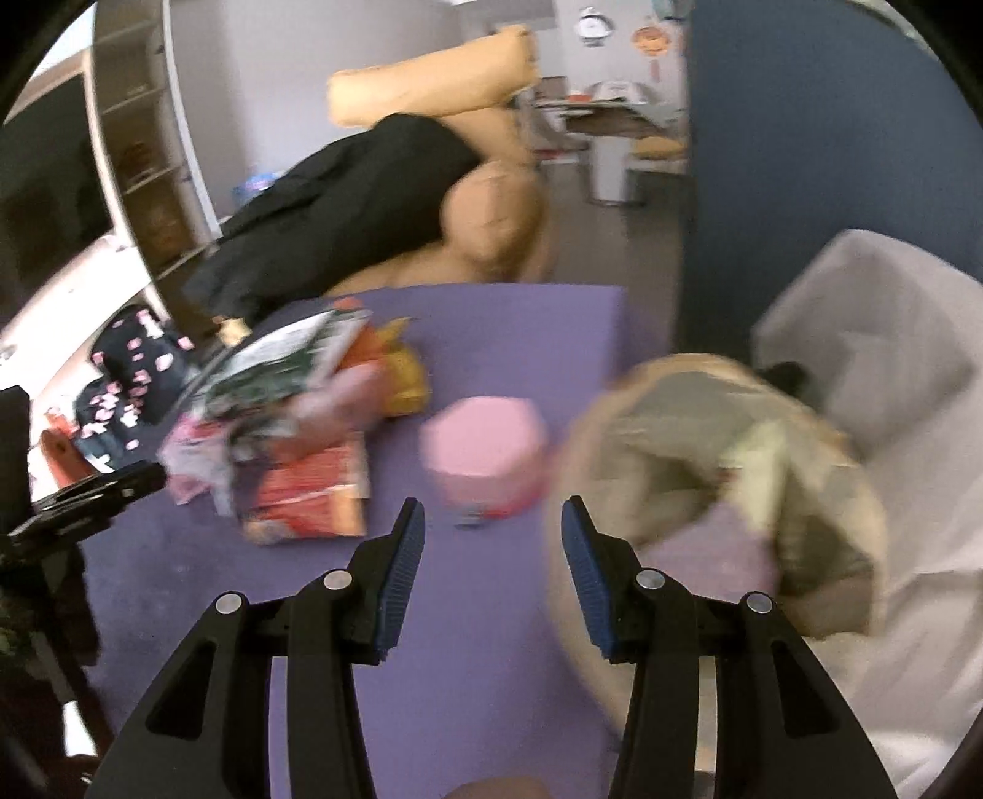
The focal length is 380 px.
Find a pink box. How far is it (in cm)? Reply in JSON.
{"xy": [486, 449], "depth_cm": 19.4}
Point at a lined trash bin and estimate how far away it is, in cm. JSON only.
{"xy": [707, 468], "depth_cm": 22.4}
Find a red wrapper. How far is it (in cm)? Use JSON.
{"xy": [308, 492], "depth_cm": 20.5}
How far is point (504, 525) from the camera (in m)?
0.197
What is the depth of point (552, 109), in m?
2.139
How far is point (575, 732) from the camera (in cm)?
11.6
